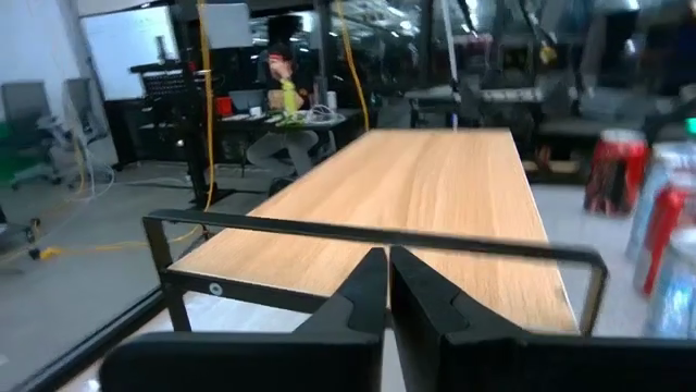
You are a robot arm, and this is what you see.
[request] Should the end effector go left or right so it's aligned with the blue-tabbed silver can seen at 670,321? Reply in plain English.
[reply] Easy: right.
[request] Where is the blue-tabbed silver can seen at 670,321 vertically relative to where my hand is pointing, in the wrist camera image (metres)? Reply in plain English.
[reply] You need 0.089 metres down.
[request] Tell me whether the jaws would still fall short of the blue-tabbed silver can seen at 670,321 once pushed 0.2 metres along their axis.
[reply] no
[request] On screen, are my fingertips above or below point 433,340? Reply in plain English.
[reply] In the shot, the fingertips are above point 433,340.
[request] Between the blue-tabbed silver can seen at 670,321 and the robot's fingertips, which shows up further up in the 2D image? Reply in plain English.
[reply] In the 2D image, the robot's fingertips appear further up.
